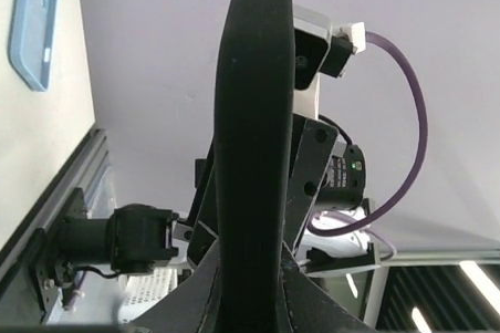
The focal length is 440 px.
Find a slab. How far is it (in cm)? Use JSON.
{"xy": [253, 123], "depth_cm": 6.9}
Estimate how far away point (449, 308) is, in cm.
309.1
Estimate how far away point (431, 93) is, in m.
0.816
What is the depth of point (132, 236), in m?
0.547
